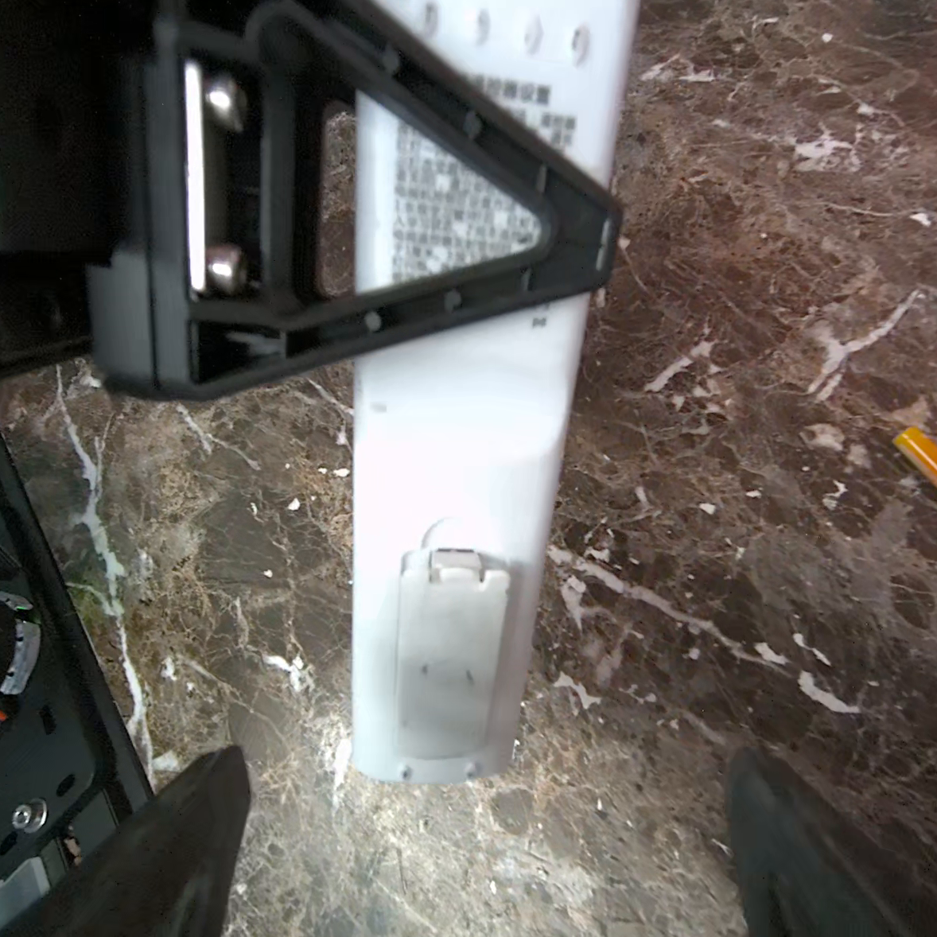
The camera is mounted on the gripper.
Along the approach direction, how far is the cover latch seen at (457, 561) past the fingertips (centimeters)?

4.2 cm

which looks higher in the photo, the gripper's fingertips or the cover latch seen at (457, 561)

the cover latch seen at (457, 561)

